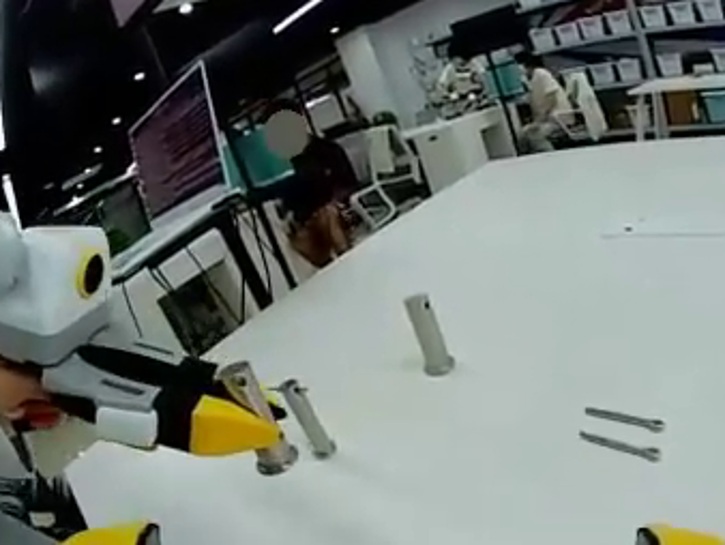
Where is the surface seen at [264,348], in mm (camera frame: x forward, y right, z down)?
(543, -119, 91)

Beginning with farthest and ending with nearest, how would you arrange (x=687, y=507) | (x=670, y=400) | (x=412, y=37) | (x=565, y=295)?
1. (x=412, y=37)
2. (x=565, y=295)
3. (x=670, y=400)
4. (x=687, y=507)

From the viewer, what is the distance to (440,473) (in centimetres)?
25.1

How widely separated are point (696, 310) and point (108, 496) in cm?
55.0

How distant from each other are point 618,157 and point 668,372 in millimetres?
705

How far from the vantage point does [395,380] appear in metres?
0.369

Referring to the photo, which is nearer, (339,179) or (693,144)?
(693,144)

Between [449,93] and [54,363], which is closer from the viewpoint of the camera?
[54,363]

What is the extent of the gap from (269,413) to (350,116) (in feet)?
19.970

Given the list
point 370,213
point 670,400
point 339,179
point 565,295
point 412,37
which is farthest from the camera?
point 412,37

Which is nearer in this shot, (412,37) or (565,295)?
(565,295)

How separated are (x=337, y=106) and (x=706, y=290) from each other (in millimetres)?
6109

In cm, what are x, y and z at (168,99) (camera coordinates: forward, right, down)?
(77.6, -36.8, -34.1)

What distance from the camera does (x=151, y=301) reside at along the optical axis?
1843 mm

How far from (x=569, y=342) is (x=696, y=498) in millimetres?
175

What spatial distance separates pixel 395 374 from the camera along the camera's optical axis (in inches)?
14.87

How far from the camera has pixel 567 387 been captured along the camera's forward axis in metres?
0.278

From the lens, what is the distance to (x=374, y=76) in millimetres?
5866

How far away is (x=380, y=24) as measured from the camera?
19.070 ft

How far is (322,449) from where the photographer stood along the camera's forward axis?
30.5 centimetres

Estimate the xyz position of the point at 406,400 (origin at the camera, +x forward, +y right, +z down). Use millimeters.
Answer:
(336, 34, 97)

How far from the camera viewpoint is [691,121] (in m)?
3.711

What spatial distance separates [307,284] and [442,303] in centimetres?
30.6
